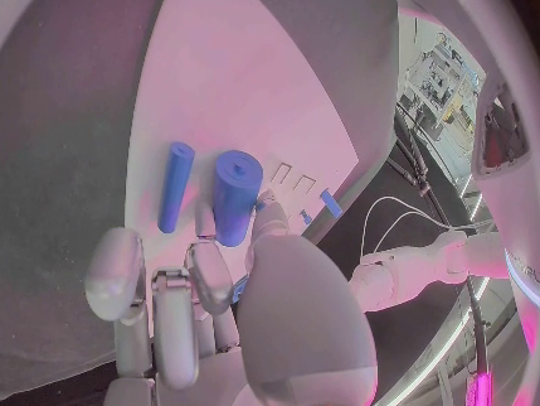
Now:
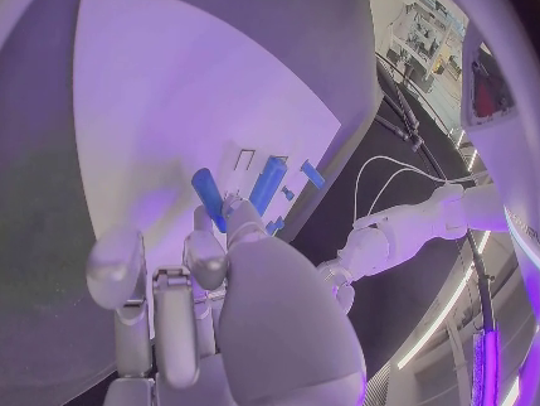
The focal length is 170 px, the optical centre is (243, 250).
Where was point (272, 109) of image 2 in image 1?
[310, 131]
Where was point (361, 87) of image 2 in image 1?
[381, 128]
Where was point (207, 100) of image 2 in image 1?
[263, 105]
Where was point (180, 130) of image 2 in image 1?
[235, 125]
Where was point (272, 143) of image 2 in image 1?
[303, 164]
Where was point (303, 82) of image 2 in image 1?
[337, 114]
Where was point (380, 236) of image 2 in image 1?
[386, 273]
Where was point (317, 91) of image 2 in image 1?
[346, 124]
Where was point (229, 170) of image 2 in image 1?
[267, 179]
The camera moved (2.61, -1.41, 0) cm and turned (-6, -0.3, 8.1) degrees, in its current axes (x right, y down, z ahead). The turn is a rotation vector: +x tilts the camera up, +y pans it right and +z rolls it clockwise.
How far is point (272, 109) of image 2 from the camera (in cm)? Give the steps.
In image 1: (310, 131)
Lens distortion: too large to triangulate
Depth ≈ 13.9 cm
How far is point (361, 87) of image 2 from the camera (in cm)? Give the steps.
In image 1: (381, 128)
Lens distortion: too large to triangulate
Depth ≈ 23.1 cm
